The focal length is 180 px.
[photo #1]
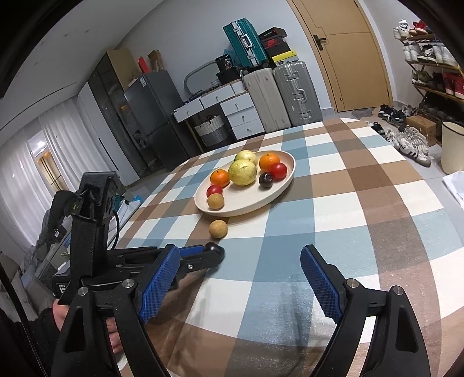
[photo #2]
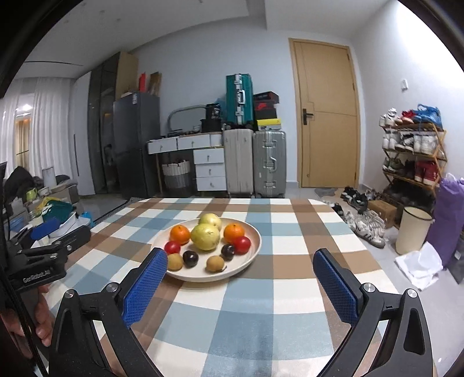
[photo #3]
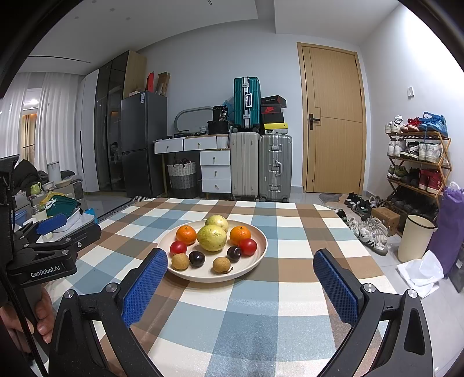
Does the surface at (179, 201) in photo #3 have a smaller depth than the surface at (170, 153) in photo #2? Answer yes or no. yes
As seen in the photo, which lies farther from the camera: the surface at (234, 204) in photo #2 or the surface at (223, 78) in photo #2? the surface at (223, 78) in photo #2
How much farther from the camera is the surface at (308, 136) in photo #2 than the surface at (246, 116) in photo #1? 0.37 m
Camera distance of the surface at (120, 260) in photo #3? 0.26 m
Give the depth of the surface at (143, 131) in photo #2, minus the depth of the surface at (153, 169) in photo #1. -0.81 m
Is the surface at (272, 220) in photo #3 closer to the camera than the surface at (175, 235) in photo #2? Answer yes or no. no
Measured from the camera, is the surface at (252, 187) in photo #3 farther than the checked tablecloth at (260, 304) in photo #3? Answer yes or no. yes
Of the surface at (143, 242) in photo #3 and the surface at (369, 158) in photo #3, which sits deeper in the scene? the surface at (369, 158) in photo #3
